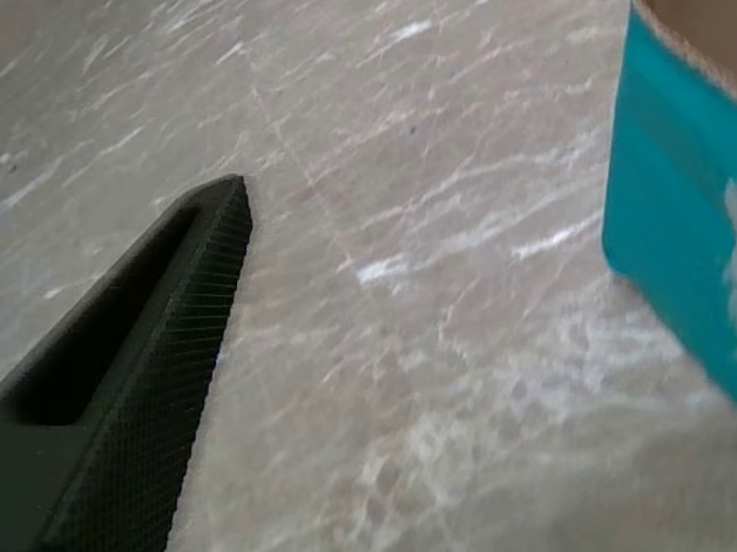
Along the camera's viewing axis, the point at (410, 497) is 6.5 inches out.
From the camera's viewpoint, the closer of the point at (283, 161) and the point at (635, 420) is the point at (635, 420).
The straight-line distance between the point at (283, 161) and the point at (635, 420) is 6.3 inches.
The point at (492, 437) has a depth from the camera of 6.3 inches.
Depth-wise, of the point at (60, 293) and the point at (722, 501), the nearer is the point at (722, 501).
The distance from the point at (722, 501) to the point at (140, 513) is 3.8 inches.
